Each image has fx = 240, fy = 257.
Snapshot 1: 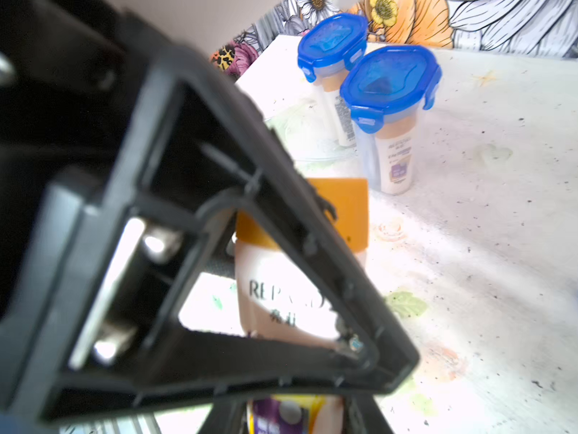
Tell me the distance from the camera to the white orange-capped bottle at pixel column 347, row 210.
about 71 millimeters
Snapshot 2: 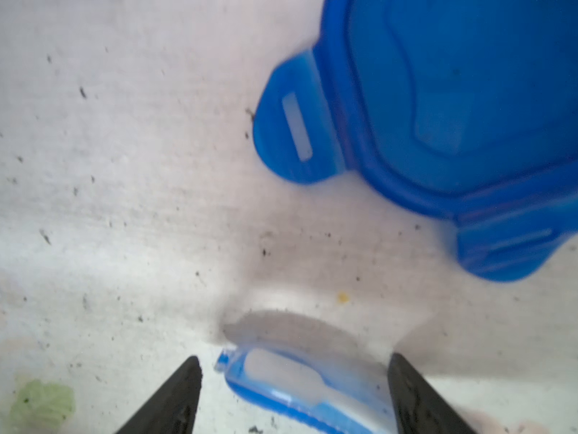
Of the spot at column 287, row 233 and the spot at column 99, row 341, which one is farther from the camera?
the spot at column 99, row 341
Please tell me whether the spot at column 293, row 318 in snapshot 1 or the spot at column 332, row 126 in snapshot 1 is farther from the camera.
the spot at column 332, row 126 in snapshot 1
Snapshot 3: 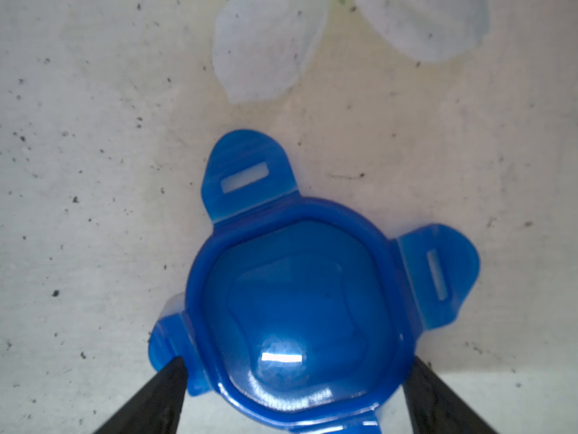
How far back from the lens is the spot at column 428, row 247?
about 84 millimeters
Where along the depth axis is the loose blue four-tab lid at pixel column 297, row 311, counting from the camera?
about 84 millimeters
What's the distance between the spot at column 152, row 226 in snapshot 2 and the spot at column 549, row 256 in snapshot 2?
about 145 millimeters
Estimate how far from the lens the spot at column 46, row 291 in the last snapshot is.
about 114 millimeters
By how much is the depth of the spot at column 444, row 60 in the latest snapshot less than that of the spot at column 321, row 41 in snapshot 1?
219 millimeters
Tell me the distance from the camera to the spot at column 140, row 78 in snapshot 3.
about 96 millimeters
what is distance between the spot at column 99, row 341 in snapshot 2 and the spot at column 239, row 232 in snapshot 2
about 95 millimeters
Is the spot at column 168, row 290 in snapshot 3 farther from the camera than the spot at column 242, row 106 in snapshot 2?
yep
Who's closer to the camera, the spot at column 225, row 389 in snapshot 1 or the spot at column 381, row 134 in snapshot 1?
the spot at column 225, row 389 in snapshot 1
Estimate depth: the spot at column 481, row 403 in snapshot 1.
about 212 millimeters
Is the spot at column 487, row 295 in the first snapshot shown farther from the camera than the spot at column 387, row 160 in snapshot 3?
yep
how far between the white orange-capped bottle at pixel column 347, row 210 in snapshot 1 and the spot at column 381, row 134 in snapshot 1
about 225 millimeters
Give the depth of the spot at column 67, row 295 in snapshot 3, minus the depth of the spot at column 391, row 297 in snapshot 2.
20 millimeters
